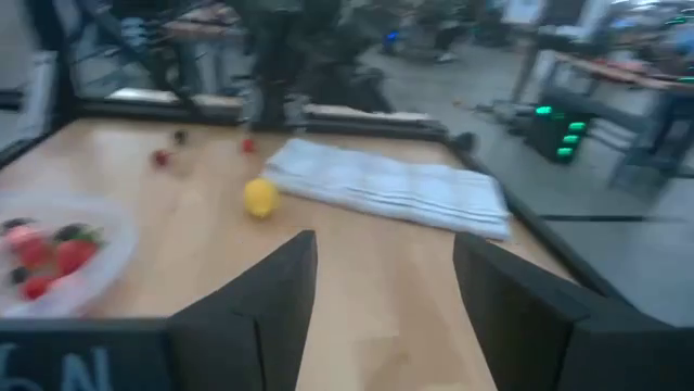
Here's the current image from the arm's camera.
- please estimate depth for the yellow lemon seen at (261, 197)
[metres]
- About 0.426 metres
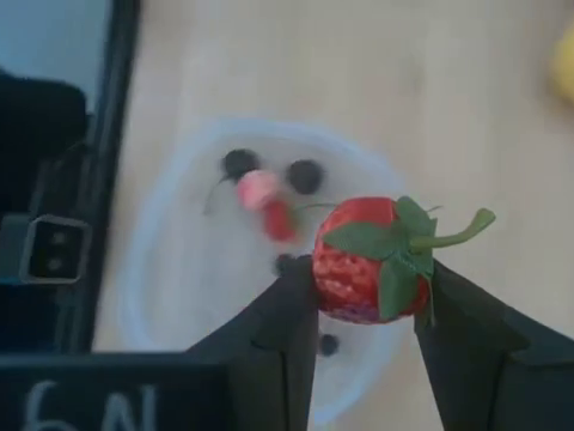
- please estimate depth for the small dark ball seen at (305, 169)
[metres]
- About 0.252 metres
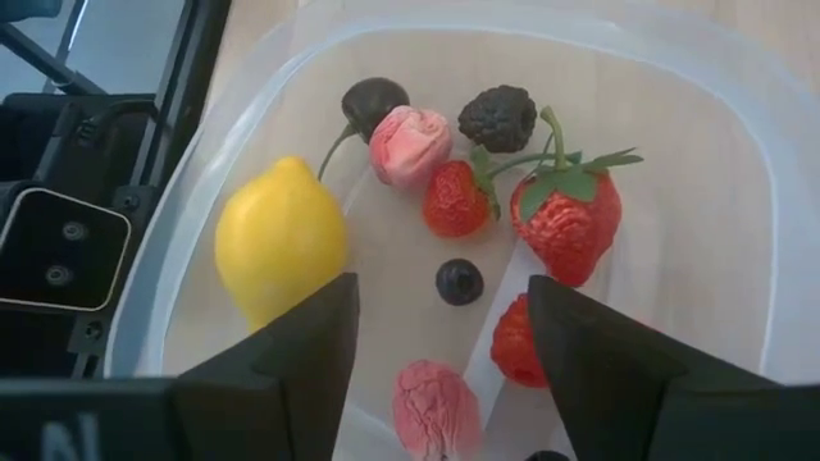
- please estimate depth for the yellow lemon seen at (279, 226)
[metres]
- About 0.130 metres
